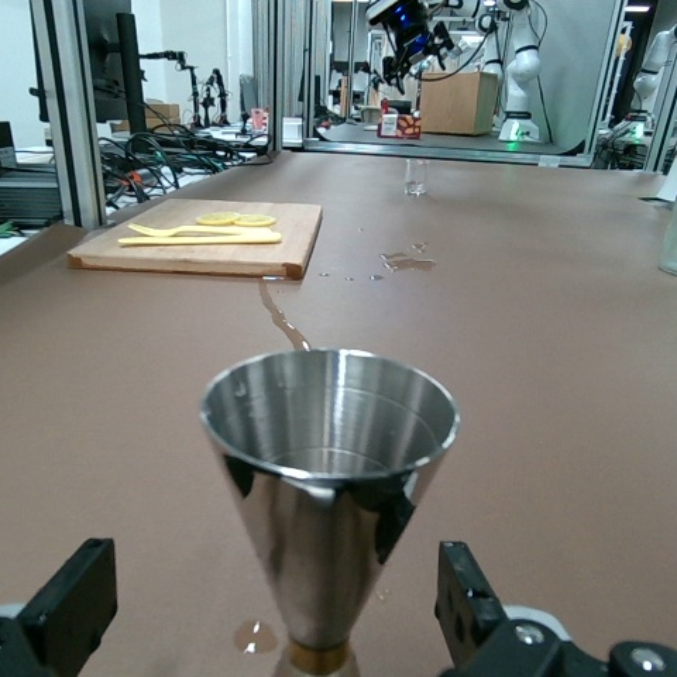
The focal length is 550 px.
(1) does the jigger seen at (332, 440) fall within 200 mm of gripper tips
Return a boolean.
Solution: True
